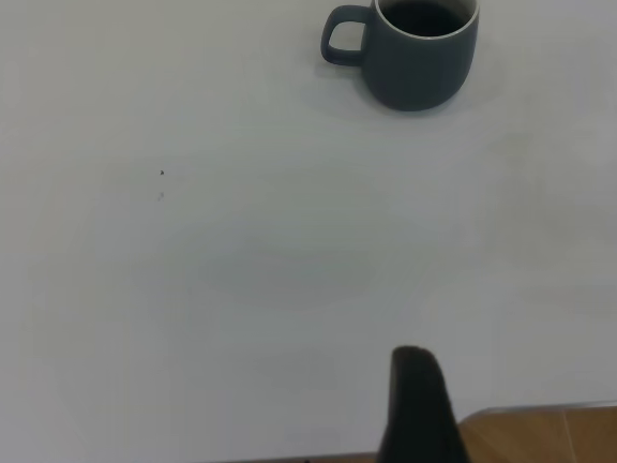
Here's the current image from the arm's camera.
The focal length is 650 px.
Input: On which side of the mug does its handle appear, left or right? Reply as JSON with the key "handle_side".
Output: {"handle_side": "left"}
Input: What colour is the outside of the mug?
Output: The outside of the mug is dark grey.
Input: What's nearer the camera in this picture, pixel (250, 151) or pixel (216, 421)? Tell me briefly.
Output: Pretty sure it's pixel (216, 421).
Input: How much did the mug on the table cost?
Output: The photo can't tell us what the mug cost.
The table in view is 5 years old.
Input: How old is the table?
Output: The table is 5 years old.
